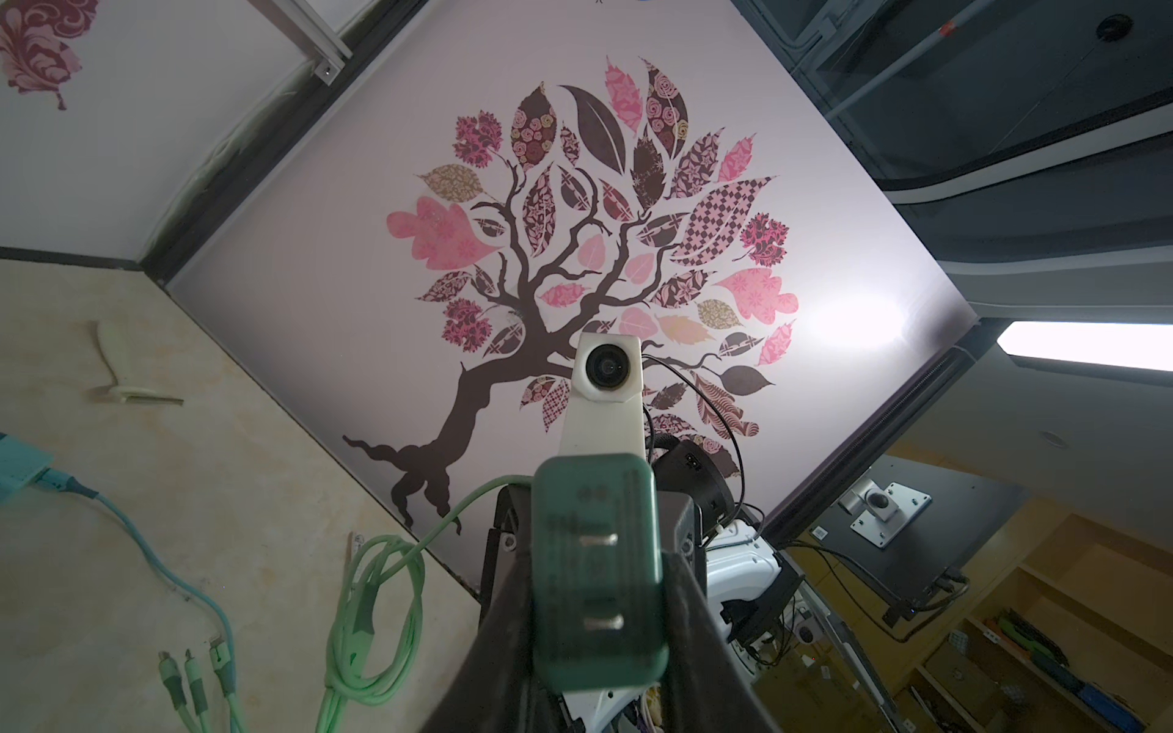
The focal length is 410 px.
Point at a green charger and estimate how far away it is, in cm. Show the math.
Position in the image: (600, 639)
Edge pixels: (533, 576), (661, 566)
Apparent size = sqrt((661 - 533)**2 + (576 - 566)**2) = 128 px
Actual size ~ 2.6 cm
Depth = focal length * actual size / apparent size = 410 * 2.6 / 128 = 8.3 cm
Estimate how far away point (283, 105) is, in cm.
64.0
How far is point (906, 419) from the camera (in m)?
0.712
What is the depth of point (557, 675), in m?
0.076
